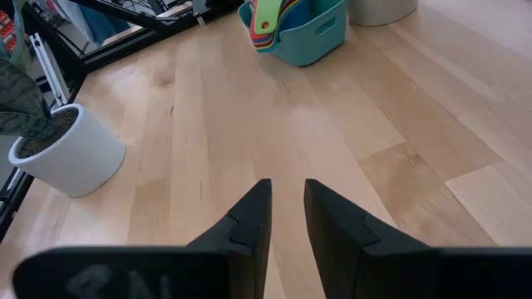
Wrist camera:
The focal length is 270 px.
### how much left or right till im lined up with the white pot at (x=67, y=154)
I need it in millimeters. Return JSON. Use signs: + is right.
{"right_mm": -227}

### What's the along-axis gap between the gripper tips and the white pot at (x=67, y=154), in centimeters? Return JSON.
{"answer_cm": 17.8}

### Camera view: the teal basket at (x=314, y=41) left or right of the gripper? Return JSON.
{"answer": "right"}

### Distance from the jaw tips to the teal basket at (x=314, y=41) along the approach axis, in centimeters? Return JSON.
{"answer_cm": 26.3}

